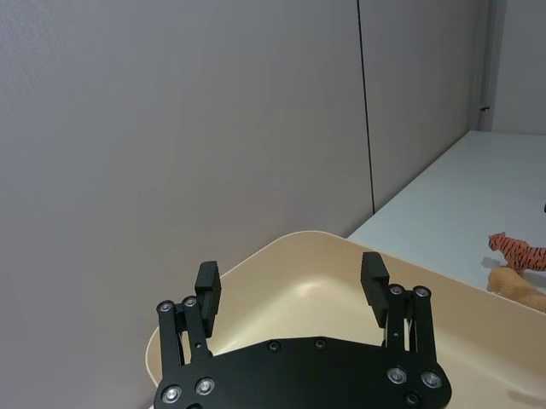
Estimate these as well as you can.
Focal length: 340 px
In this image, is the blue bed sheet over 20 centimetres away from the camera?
not in frame
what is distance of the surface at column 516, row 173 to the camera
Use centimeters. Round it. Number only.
65
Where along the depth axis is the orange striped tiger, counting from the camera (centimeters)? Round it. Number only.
38
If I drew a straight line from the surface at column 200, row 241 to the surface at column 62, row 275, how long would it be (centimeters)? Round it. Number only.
12
